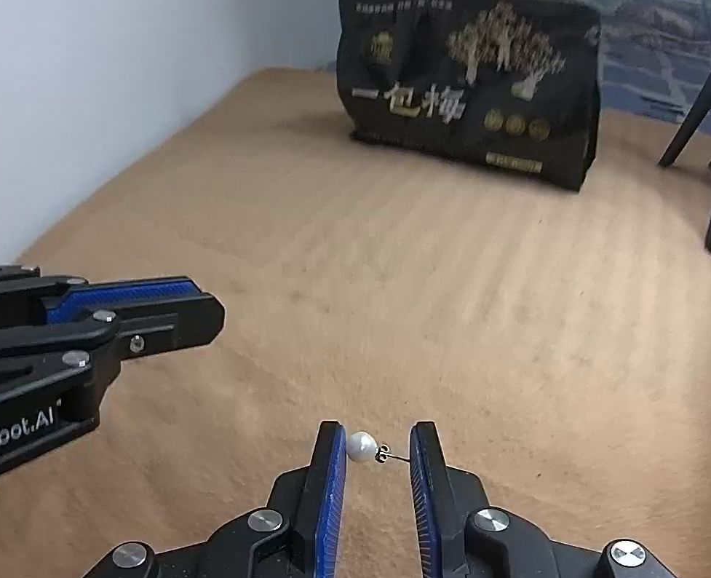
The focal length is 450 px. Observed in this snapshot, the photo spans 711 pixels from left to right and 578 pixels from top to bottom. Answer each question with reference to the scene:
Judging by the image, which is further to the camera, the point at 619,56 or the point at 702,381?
the point at 619,56

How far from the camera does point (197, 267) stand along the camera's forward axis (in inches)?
12.19

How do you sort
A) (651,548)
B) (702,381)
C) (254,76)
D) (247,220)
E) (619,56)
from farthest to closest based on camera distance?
(619,56)
(254,76)
(247,220)
(702,381)
(651,548)

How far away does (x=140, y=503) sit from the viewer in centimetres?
18.4

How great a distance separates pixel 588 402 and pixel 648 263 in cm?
12.5

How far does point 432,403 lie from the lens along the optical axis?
20.3cm

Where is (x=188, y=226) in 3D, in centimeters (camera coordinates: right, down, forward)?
(-13.8, -5.3, 35.1)

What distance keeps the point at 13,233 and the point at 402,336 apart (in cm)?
43.2

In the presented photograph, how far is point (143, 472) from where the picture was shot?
0.645 ft

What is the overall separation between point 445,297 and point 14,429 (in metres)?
0.22

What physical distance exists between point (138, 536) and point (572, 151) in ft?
1.21

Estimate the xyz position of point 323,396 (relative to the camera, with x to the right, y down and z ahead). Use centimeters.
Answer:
(-1.6, 5.3, 21.6)

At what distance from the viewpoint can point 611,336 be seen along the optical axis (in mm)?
214

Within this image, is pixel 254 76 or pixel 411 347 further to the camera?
pixel 254 76

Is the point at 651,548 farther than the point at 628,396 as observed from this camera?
No

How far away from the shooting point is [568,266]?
0.26m

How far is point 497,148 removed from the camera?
33.4cm

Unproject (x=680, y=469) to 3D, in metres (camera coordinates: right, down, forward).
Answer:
(0.147, 0.080, 0.151)

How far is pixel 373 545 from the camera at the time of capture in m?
0.16

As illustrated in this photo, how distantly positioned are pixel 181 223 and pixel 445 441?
28.2 cm

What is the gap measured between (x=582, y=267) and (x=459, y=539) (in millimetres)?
229

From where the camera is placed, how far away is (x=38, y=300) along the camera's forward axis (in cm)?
12.4

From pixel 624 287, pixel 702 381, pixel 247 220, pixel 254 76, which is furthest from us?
pixel 254 76
